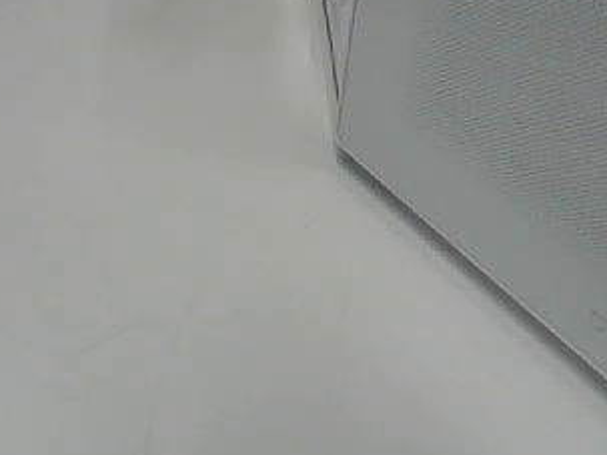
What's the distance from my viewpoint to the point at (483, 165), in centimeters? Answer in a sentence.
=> In this image, the depth of the point at (483, 165) is roughly 45.7 cm.
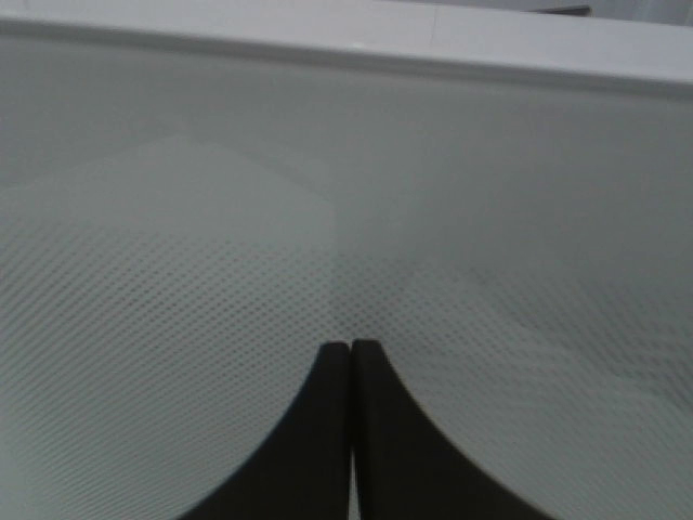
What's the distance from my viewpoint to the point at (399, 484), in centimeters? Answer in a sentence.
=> In this image, the depth of the point at (399, 484) is roughly 6.8 cm.
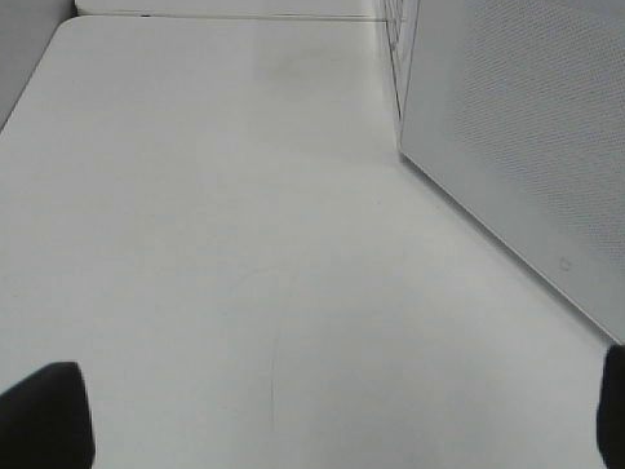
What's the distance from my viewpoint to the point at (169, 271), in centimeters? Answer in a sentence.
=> In this image, the depth of the point at (169, 271) is roughly 46.8 cm.
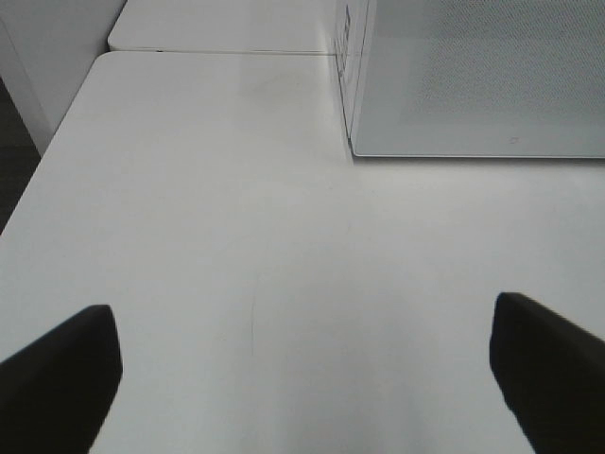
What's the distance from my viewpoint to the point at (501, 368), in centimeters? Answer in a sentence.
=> In this image, the depth of the point at (501, 368) is roughly 11.7 cm.
